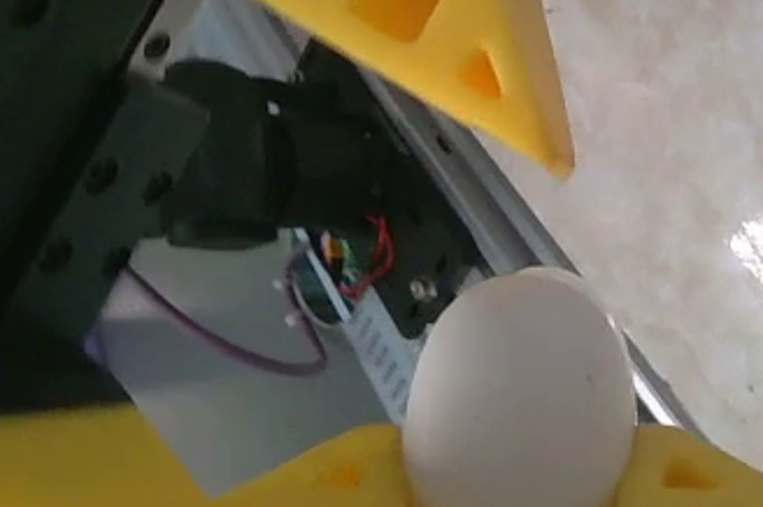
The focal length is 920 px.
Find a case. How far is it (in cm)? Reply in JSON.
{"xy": [510, 384], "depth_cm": 8.1}
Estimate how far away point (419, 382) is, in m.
0.085
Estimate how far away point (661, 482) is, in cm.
7.9
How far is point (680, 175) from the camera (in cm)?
37.8
